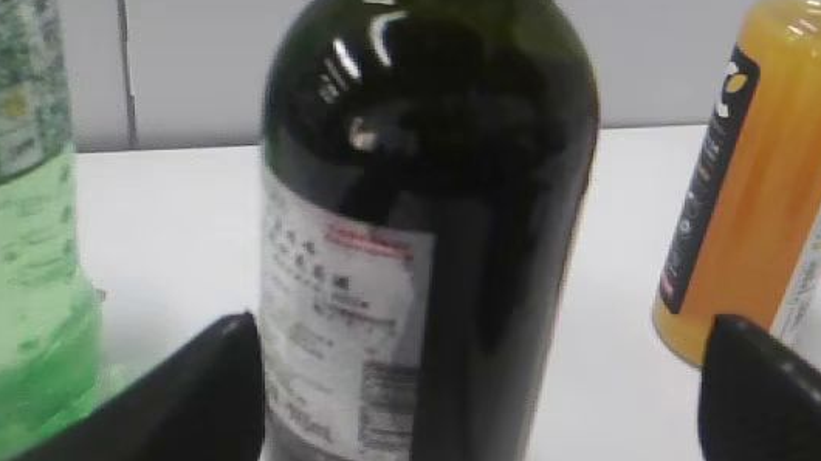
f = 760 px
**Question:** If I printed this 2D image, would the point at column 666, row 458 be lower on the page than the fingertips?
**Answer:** Yes.

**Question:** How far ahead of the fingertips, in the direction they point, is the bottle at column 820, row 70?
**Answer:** Approx. 10.6 centimetres.

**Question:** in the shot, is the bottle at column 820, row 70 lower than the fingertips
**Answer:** No.

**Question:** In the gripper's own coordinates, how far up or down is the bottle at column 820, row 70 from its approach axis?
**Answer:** It's 2.4 centimetres up in the gripper's frame.

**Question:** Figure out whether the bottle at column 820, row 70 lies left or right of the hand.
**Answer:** The answer is right.

